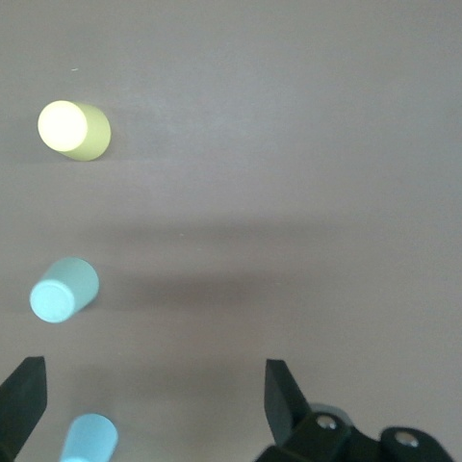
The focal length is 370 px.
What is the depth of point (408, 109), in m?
0.486
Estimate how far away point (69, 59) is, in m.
0.487
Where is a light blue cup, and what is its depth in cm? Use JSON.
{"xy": [67, 286], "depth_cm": 45.4}
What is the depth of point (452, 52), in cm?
47.3
